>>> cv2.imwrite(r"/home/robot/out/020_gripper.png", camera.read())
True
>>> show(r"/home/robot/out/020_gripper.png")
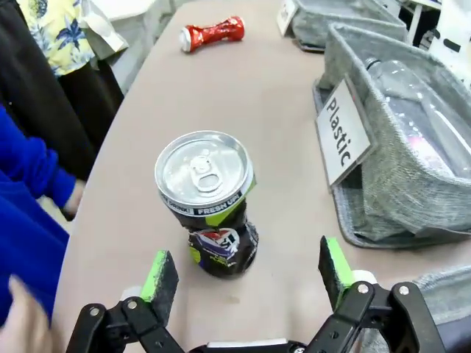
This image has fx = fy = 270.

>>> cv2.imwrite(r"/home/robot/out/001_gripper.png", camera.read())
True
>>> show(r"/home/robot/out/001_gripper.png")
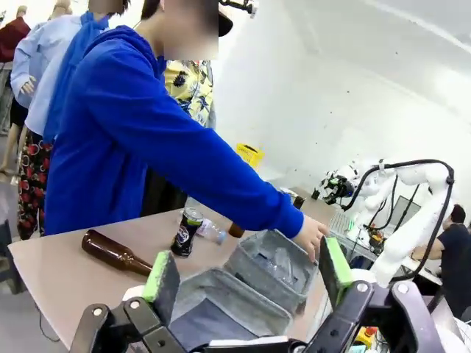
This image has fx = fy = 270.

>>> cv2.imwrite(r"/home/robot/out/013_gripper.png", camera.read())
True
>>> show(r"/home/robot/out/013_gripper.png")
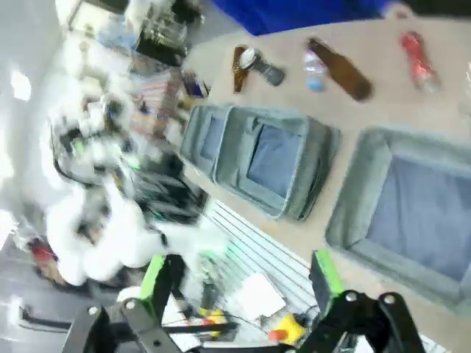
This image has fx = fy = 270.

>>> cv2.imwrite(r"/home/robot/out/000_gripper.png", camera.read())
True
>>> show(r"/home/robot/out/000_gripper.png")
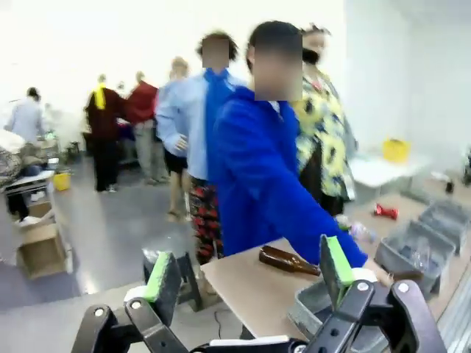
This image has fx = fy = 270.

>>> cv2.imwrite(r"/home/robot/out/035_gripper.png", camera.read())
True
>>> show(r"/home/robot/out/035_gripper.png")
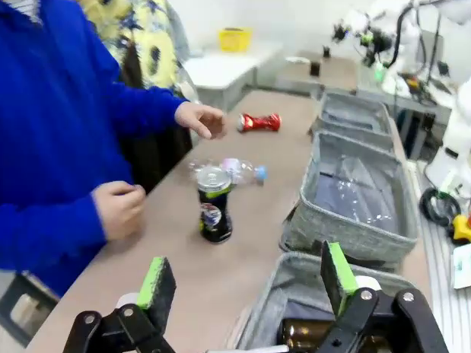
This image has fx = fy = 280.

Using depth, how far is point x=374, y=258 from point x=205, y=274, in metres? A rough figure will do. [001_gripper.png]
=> 1.75 m
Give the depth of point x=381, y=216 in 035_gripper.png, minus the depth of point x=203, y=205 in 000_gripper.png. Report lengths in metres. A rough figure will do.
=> -1.07 m
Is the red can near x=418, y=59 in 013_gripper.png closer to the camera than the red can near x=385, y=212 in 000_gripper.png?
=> Yes
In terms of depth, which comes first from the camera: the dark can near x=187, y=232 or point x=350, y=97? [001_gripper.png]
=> The dark can near x=187, y=232
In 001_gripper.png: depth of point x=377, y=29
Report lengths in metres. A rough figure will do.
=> 1.97 m
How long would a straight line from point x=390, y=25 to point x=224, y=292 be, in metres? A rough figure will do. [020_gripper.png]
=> 0.52 m
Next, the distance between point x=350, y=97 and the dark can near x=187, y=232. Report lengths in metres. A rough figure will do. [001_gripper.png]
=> 3.34 m
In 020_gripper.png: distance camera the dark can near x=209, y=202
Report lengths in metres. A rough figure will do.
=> 0.13 m
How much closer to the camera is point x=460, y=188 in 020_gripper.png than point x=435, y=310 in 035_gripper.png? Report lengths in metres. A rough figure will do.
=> 0.31 m
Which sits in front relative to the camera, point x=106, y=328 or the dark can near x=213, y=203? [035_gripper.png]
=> Point x=106, y=328
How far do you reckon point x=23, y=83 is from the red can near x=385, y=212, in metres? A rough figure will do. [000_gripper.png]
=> 4.35 m
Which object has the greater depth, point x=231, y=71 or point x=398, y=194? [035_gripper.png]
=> Point x=231, y=71
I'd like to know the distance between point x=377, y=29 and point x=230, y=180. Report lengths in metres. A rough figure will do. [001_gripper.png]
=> 2.44 m
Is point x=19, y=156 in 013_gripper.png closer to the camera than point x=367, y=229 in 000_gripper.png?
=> No
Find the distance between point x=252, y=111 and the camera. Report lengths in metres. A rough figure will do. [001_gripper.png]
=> 3.08 m
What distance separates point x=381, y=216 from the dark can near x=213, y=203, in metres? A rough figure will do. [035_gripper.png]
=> 0.29 m
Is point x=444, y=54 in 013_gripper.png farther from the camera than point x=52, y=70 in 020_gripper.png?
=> No
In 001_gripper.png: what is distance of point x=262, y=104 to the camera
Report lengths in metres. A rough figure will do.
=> 3.19 m
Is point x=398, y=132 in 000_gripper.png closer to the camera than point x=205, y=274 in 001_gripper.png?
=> No
